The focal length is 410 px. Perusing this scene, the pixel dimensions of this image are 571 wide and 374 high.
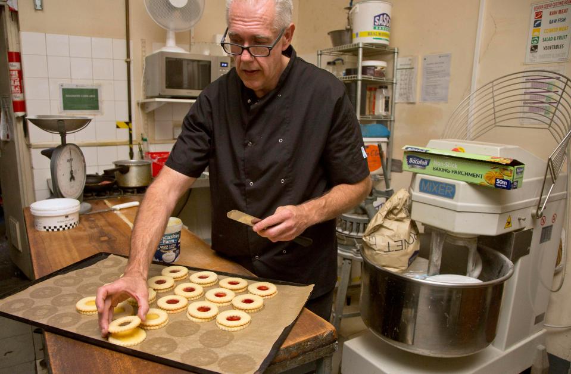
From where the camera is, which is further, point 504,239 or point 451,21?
point 451,21

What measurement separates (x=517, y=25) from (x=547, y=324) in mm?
1603

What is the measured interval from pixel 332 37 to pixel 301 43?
85cm

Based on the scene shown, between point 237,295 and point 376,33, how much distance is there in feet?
7.15

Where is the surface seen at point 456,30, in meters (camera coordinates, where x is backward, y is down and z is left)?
(-2.51, -0.96, -1.04)

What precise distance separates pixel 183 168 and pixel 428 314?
40.4 inches

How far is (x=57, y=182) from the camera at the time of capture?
196 centimetres

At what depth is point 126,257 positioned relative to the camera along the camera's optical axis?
1374 millimetres

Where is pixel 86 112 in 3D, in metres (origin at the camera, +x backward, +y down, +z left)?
(-2.96, -0.53, 1.44)

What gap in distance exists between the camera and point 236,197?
1.38 m

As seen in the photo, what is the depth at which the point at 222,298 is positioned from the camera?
1.07 meters

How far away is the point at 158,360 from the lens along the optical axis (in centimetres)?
82

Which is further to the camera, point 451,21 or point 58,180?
point 451,21

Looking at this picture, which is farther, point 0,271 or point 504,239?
point 0,271

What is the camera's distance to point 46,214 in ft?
5.69

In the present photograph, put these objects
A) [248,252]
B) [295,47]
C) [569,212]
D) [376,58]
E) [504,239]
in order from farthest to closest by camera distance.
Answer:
[295,47], [376,58], [569,212], [504,239], [248,252]

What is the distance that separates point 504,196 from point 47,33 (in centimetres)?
289

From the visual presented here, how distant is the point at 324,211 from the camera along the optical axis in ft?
4.05

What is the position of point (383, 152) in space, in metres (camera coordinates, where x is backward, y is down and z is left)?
(-2.89, -0.24, -0.69)

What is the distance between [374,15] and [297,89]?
1612 millimetres

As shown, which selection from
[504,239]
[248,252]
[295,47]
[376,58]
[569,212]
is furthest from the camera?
[295,47]

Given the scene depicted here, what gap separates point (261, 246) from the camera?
4.42 feet

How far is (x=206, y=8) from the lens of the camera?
3281 mm
